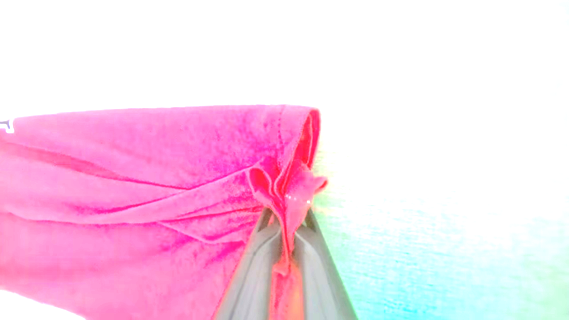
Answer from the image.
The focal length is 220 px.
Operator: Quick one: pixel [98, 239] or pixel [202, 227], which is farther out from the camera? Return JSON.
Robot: {"value": "pixel [98, 239]"}
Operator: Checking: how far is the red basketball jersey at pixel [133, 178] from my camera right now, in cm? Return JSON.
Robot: {"value_cm": 12.2}
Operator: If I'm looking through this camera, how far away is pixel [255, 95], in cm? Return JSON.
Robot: {"value_cm": 11.3}
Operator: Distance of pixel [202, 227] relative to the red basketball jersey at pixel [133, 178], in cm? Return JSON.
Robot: {"value_cm": 5.2}
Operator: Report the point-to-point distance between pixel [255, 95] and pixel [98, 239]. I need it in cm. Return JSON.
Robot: {"value_cm": 12.8}
